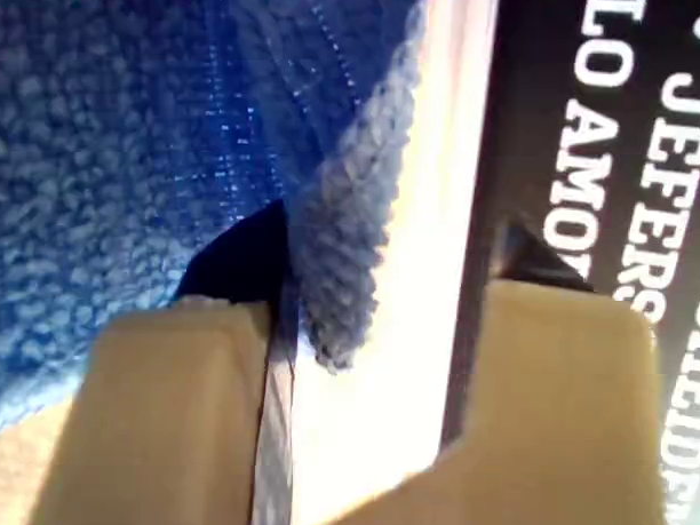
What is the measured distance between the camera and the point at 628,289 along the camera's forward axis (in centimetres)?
33.2

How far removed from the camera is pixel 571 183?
0.326 meters

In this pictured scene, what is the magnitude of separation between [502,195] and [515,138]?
3.2cm

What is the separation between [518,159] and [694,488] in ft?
0.760

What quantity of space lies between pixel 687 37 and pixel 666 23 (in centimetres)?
1.3

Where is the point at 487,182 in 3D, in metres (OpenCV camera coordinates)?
(0.079, -0.046, 0.339)

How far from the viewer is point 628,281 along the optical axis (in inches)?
13.01

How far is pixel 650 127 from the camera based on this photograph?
30.6 cm

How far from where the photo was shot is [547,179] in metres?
0.330

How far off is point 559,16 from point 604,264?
0.448 ft

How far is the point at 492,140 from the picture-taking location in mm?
331

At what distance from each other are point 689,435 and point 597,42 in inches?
9.20

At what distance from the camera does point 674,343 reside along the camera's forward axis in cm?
33.1

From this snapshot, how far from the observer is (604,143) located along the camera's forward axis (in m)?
0.315

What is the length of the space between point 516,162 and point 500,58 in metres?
0.057

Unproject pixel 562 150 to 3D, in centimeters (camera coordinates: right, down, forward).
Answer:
(11.7, -6.2, 32.3)

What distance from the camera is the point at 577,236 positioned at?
333mm

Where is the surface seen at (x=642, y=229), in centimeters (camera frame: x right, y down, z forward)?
(16.1, -1.8, 32.1)
